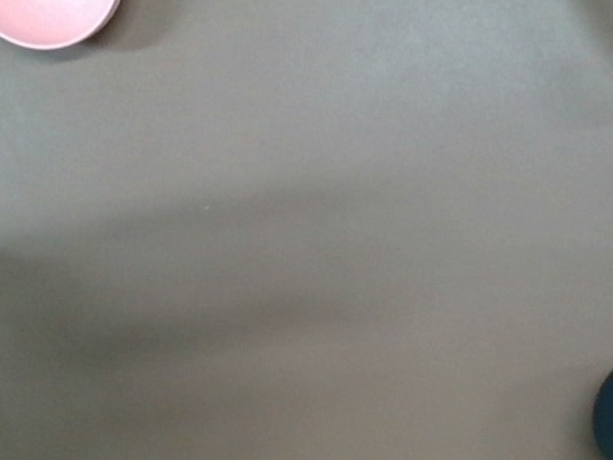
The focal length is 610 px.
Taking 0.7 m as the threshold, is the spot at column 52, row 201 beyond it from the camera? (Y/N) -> N
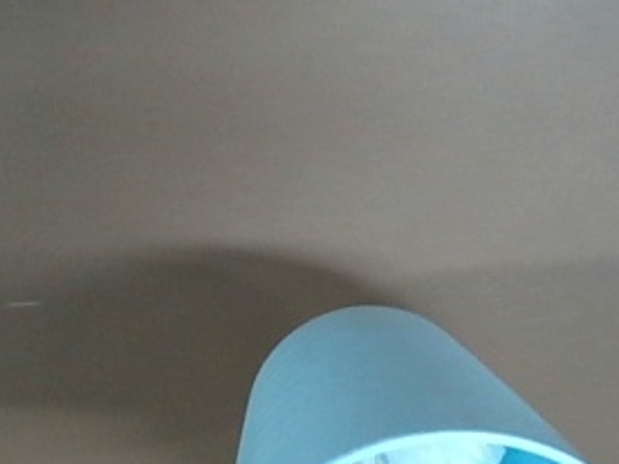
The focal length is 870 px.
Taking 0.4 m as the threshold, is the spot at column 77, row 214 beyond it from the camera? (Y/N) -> N
